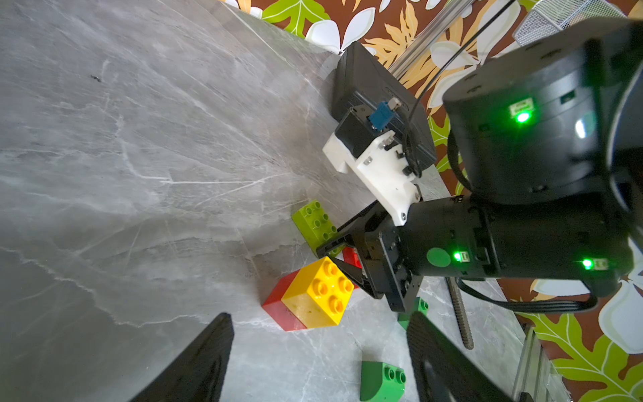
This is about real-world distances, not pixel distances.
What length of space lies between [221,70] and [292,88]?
11.5 centimetres

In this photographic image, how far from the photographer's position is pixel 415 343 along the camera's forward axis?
3.51 inches

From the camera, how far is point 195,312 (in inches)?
6.75

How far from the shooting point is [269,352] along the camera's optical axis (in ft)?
0.623

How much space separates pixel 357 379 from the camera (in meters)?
0.227

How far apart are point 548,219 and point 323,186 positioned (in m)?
0.229

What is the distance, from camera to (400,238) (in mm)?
181

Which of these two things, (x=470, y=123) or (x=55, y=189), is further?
(x=55, y=189)

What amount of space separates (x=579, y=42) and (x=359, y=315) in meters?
0.258

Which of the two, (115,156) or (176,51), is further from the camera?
(176,51)

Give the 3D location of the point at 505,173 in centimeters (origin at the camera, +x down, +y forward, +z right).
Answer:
(-1.2, 11.1, 9.2)

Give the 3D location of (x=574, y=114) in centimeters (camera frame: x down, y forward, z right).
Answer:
(-3.2, 9.0, 10.2)

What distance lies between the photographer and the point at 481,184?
4.92 inches

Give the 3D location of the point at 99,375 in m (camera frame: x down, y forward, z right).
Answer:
(0.097, 0.132, -0.130)

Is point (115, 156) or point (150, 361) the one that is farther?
point (115, 156)

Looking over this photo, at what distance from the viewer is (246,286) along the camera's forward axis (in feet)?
0.659

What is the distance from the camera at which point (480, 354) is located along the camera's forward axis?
36.8cm

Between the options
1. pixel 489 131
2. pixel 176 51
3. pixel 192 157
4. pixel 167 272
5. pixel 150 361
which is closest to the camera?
pixel 489 131

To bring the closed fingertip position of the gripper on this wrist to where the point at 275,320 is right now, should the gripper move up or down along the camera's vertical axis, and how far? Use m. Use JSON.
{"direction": "down", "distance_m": 0.051}

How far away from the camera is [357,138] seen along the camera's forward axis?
177 mm

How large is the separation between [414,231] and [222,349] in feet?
0.473

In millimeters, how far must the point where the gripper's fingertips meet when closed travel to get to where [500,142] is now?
113

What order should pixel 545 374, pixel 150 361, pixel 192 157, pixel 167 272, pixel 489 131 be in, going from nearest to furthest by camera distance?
pixel 489 131 → pixel 150 361 → pixel 167 272 → pixel 192 157 → pixel 545 374

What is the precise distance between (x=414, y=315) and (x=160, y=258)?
7.08 inches

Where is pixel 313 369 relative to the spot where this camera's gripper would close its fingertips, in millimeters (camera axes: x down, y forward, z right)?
(95, 110, -6)

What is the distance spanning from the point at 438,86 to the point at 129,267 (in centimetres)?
75.9

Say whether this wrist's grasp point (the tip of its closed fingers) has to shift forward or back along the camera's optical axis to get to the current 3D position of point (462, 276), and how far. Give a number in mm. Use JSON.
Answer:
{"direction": "forward", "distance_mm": 61}
